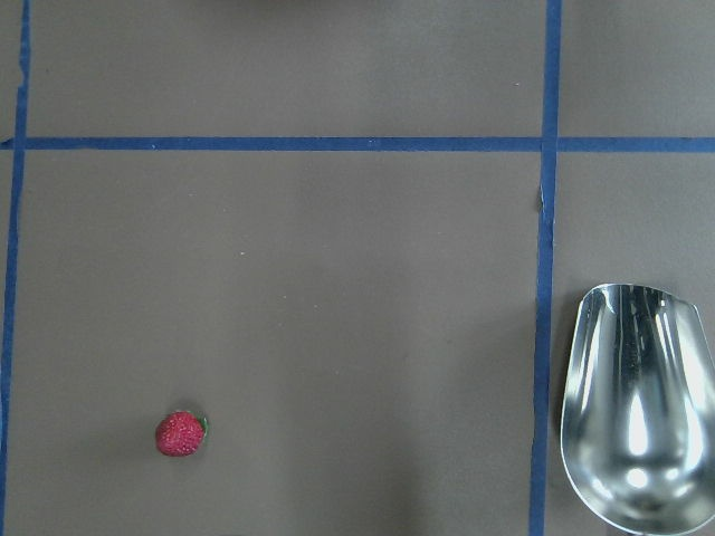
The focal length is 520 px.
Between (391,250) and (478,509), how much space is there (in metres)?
0.187

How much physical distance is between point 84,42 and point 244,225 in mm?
193

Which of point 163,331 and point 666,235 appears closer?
point 666,235

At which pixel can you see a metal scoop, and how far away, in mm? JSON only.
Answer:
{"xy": [637, 408], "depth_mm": 323}

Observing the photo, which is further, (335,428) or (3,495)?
(3,495)

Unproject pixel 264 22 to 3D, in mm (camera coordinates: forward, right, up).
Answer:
(380, -70, 180)

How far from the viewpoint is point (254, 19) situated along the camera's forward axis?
38.2 cm

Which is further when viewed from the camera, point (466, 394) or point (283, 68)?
point (283, 68)

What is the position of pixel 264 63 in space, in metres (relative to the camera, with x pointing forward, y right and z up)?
(0.380, -0.070, 0.149)

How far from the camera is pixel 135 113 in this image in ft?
1.285

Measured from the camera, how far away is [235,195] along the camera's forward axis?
380mm

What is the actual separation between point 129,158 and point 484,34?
0.275 m

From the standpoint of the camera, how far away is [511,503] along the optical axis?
349 mm

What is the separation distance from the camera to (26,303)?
399 millimetres

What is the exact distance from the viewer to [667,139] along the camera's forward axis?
342 millimetres

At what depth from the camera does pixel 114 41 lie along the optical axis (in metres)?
0.395

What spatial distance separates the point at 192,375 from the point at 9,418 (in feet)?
0.505

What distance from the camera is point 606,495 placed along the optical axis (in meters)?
0.318
